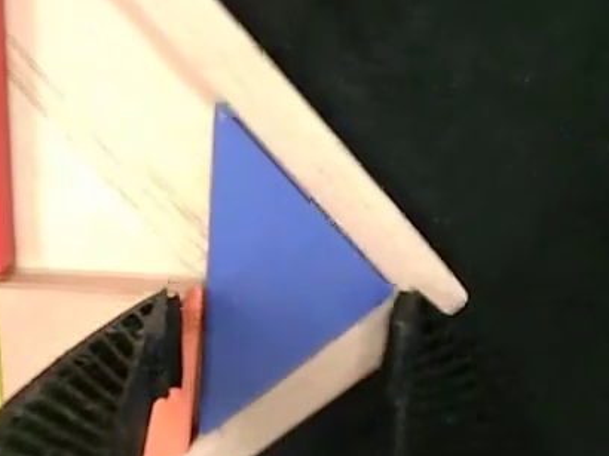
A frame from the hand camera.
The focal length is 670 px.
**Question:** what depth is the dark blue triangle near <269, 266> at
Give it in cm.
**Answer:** About 13.1 cm from the camera.

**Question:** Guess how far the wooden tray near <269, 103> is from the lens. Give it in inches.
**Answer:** Depth: 4.8 in.

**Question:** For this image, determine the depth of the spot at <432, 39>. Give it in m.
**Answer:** Maybe 0.126 m.

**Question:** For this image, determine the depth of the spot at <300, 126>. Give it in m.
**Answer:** The camera is 0.123 m from the spot at <300, 126>.

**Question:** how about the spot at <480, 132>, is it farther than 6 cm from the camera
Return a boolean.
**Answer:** true

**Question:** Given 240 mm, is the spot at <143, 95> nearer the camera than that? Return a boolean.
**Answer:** true

